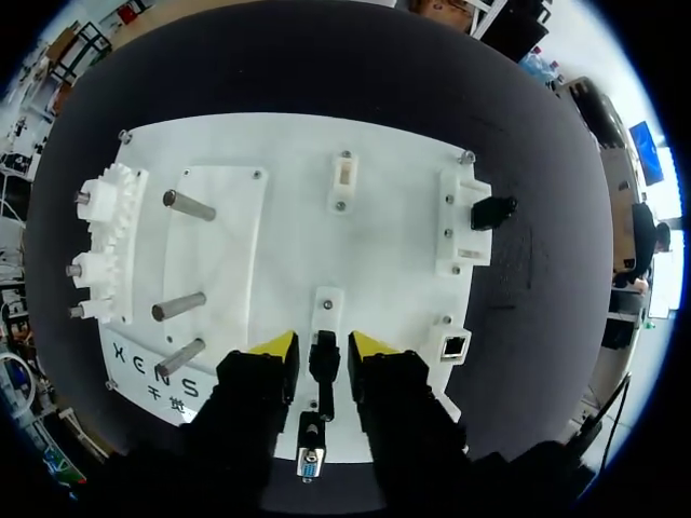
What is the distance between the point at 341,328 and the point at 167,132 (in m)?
0.190

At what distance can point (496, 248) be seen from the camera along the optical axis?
0.470 ft

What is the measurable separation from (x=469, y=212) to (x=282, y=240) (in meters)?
0.108

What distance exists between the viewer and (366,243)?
0.129 metres

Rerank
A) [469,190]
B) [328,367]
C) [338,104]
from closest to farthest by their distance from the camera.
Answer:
[328,367] → [469,190] → [338,104]

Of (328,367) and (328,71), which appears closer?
(328,367)

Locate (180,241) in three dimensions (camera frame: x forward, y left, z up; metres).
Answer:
(0.118, 0.093, 0.007)

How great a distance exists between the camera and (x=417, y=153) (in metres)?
0.133

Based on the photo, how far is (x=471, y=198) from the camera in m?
0.112

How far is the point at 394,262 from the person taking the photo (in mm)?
130

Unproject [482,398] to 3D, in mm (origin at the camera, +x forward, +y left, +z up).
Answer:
(142, -135, -133)

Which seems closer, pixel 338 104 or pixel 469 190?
pixel 469 190

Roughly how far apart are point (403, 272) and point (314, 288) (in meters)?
0.052

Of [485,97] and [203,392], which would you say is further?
[485,97]

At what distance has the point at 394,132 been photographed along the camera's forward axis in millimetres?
132

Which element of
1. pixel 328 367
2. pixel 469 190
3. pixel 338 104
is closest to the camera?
pixel 328 367

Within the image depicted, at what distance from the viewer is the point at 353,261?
0.129 m

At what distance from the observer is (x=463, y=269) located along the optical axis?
0.430 ft

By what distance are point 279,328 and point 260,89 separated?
6.72 inches

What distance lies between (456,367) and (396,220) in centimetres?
12.1

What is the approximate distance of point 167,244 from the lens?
0.387ft

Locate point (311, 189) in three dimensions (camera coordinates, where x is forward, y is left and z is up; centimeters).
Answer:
(12.8, 1.2, 3.6)

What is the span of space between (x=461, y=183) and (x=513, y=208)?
40mm
